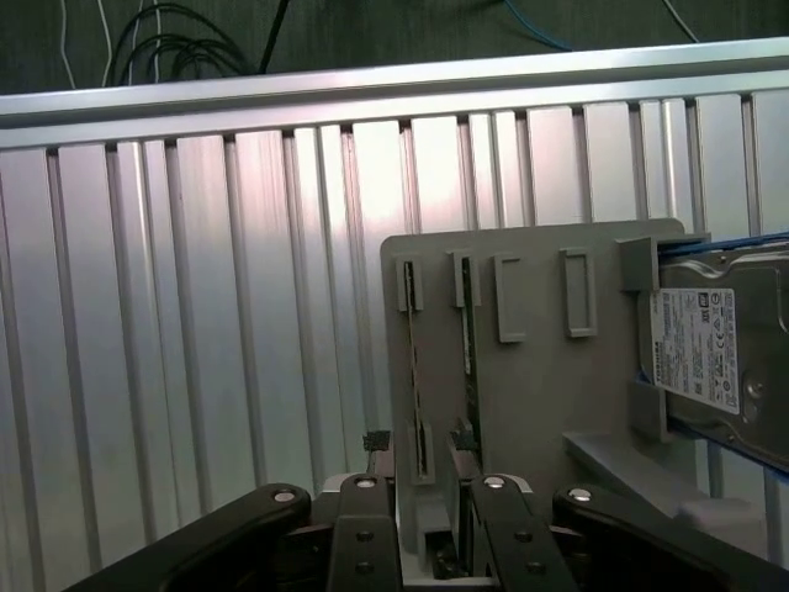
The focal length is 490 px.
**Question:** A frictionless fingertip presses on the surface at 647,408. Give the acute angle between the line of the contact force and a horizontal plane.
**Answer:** approx. 2 deg

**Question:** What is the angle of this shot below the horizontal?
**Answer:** approx. 89 deg

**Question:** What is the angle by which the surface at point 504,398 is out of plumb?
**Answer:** approx. 88 deg

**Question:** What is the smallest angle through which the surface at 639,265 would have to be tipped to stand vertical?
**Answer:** approx. 2 deg

